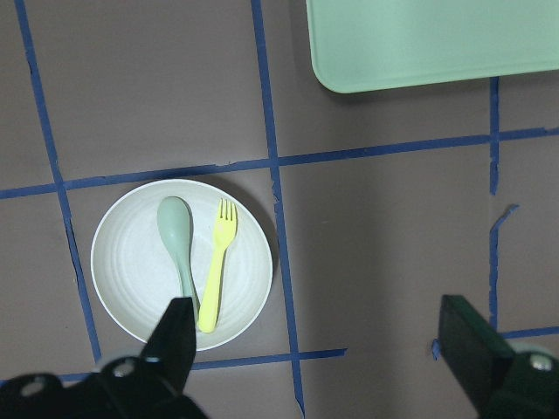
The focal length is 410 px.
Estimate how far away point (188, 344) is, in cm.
13.6
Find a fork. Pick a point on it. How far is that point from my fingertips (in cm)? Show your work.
Where the fingertips would meet: pixel (316, 307), depth ~ 15.9 cm
Fork: pixel (225, 222), depth ~ 44.6 cm
Forward = object depth - fingertip depth = 44.6 - 15.9 = 28.7 cm
Right of the fingertips ~ -7.8 cm
Down from the fingertips ~ -2.3 cm
Distance = sqrt(forward**2 + right**2 + down**2) = sqrt(28.7**2 + (-7.8)**2 + (-2.3)**2) = 29.8 cm
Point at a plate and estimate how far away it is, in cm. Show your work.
Position in the image: (134, 274)
Edges: (92, 249), (271, 277)
Size in pixels = sqrt((271 - 92)**2 + (277 - 249)**2) = 181 px
Real size ~ 19.5 cm
Depth = focal length * real size / size in pixels = 410 * 19.5 / 181 = 44.2 cm
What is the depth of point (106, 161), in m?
0.443
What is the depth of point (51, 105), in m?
0.428
